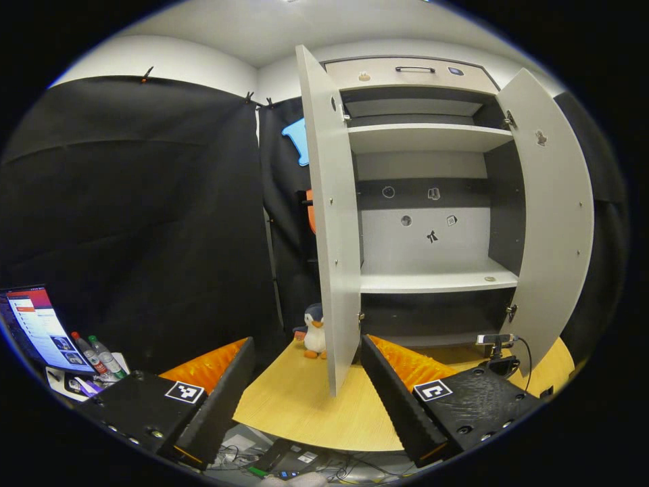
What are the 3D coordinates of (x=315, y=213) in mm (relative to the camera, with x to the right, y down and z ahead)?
(-11, -43, 269)

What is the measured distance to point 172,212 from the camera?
2.073 feet

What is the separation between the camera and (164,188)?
592mm

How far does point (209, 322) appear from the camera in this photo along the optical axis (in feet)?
2.497

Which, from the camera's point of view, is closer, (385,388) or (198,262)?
(385,388)

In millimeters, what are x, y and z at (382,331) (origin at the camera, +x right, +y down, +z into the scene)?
(172, 289, 568)

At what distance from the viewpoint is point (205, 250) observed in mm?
777

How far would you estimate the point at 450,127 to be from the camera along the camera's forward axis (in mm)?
394

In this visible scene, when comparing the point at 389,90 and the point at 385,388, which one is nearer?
the point at 385,388

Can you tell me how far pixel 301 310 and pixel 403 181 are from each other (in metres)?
0.953

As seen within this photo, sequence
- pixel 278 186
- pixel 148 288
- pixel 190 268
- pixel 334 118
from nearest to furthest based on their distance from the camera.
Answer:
1. pixel 334 118
2. pixel 148 288
3. pixel 190 268
4. pixel 278 186

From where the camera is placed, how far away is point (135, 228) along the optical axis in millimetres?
501

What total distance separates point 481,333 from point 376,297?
428 mm

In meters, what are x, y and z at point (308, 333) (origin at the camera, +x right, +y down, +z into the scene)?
(-0.051, 0.346, 0.669)

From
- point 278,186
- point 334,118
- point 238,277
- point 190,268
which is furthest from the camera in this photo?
point 278,186

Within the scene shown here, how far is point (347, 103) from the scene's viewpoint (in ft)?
1.731

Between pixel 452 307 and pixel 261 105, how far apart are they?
150.4 centimetres

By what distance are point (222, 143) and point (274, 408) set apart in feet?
3.721

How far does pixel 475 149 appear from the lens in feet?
1.792

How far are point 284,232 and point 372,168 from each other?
1.957 ft

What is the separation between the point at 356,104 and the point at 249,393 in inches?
40.01

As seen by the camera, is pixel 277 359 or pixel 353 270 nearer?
pixel 353 270

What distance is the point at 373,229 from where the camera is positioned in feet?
2.539
